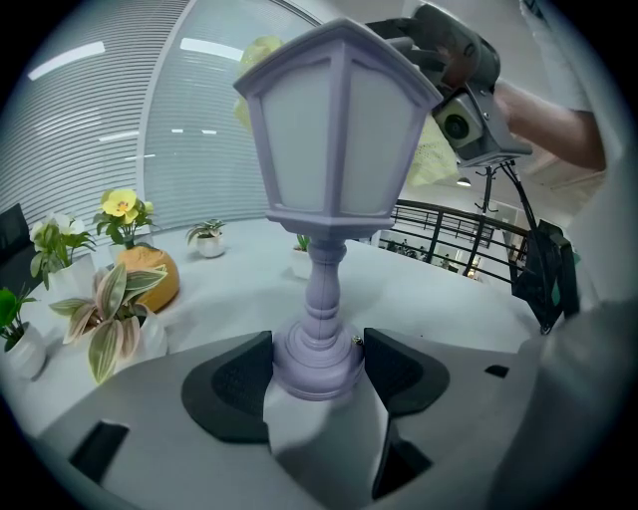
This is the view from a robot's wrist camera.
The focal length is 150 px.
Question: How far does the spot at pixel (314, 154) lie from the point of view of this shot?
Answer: 4 centimeters

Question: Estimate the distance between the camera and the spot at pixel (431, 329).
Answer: 14 centimeters

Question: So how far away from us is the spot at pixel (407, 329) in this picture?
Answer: 14 centimeters

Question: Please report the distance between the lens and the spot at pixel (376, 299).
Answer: 19 centimeters

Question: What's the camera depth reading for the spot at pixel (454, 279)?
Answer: 25 centimeters

